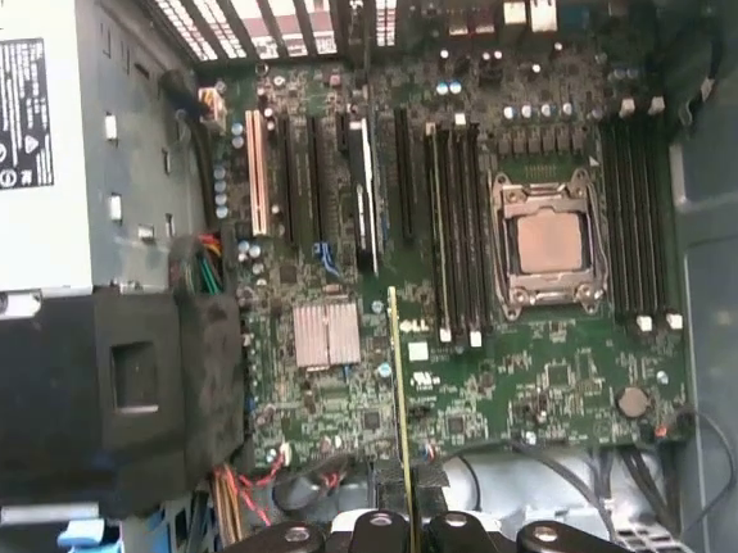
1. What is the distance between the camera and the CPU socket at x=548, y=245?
0.349 m
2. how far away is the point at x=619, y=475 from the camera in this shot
0.362 m
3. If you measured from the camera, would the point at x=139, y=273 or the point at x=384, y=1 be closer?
the point at x=139, y=273
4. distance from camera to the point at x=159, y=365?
0.234 m
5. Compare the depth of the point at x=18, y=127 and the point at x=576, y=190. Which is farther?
the point at x=576, y=190
